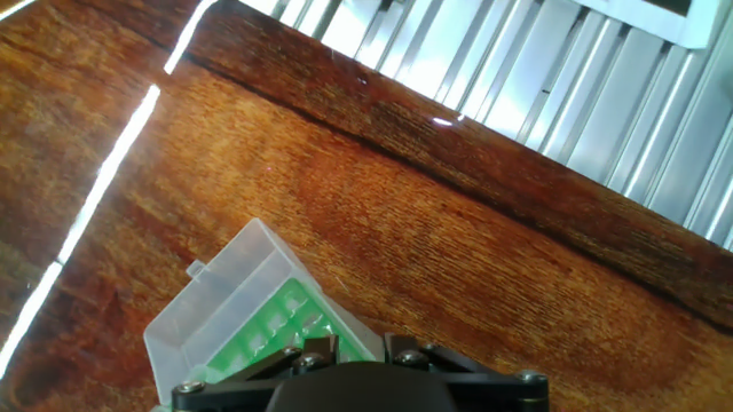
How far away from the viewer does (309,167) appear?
0.447m

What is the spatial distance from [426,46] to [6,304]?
419mm

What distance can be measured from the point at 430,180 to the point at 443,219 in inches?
1.41

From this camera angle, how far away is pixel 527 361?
43.7 cm

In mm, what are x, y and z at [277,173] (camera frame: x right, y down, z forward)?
(-80, -24, 446)

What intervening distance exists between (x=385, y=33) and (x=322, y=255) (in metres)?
0.203

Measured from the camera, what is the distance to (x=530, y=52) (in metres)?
0.461

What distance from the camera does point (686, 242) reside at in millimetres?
448

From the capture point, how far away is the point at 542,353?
437 millimetres

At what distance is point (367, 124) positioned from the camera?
45.0 centimetres

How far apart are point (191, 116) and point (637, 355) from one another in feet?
1.413

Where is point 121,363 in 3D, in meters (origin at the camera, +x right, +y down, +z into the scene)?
(-0.205, 0.134, 0.430)

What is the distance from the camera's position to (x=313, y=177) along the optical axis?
0.446m

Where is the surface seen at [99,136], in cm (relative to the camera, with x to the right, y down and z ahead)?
(-23.2, -5.5, 44.5)

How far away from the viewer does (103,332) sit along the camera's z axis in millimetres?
432

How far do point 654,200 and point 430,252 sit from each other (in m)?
0.201

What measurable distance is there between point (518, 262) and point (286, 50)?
0.272 metres

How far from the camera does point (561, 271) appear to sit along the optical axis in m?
0.443
